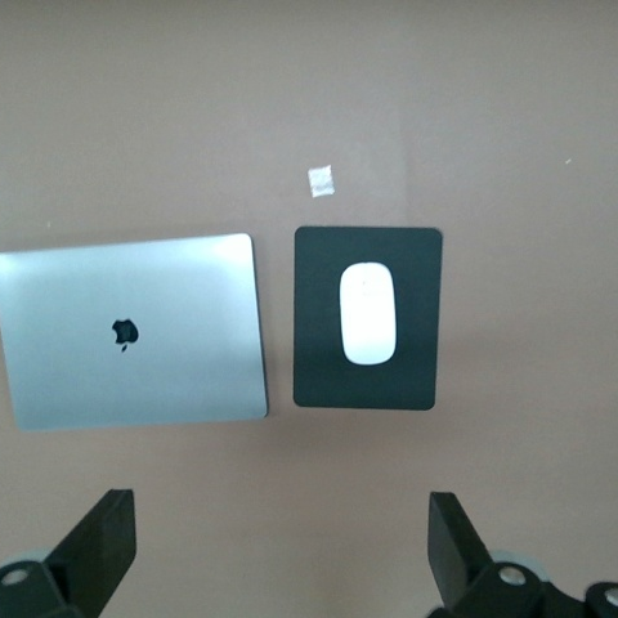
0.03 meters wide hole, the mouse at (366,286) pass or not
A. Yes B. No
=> B
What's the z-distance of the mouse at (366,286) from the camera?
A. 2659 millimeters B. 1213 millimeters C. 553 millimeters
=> C
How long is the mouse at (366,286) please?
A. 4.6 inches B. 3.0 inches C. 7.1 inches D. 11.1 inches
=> A
